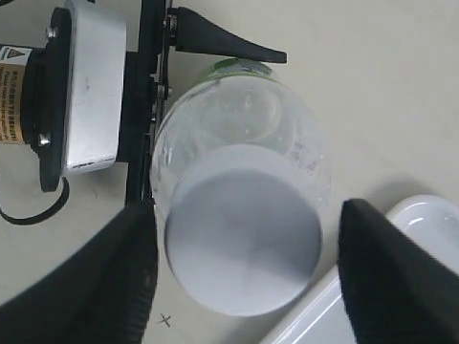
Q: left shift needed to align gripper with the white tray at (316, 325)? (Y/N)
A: N
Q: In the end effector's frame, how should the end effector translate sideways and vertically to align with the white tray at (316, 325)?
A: 4.7 cm right, 16.9 cm down
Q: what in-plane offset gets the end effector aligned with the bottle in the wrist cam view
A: 0.2 cm left, 1.9 cm up
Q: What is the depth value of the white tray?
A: About 30.8 cm
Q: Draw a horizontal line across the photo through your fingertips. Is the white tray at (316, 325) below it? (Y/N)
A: Y
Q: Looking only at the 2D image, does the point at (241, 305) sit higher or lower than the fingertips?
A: Lower
